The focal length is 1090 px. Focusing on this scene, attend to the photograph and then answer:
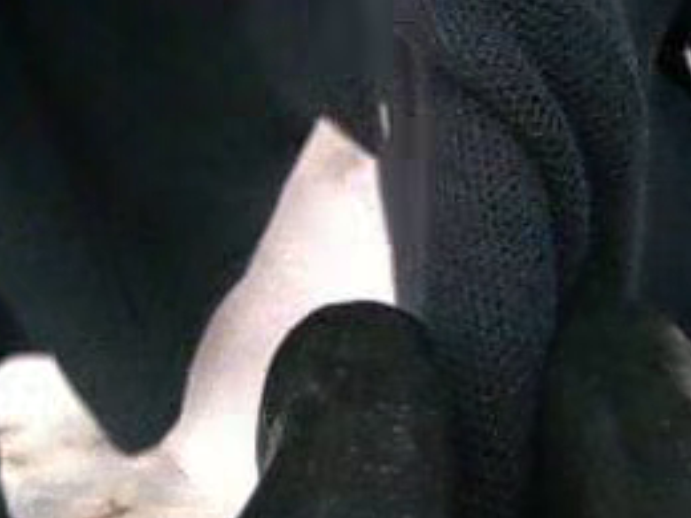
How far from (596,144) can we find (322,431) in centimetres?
3.5

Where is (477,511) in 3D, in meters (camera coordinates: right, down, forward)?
(0.009, 0.018, 0.077)

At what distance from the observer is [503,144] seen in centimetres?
8.2

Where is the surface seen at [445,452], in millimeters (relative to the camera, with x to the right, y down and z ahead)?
(6, 12, 68)

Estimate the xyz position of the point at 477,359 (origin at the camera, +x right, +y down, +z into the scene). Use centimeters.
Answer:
(1.0, 0.7, 8.0)

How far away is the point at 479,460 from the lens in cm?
7.8

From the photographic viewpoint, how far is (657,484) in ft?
0.210

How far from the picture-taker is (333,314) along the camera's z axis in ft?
0.259

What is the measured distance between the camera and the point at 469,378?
80mm

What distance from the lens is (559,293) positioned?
0.082 metres

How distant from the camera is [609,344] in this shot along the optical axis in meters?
0.076

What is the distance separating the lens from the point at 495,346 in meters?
0.080

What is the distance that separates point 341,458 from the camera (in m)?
0.066
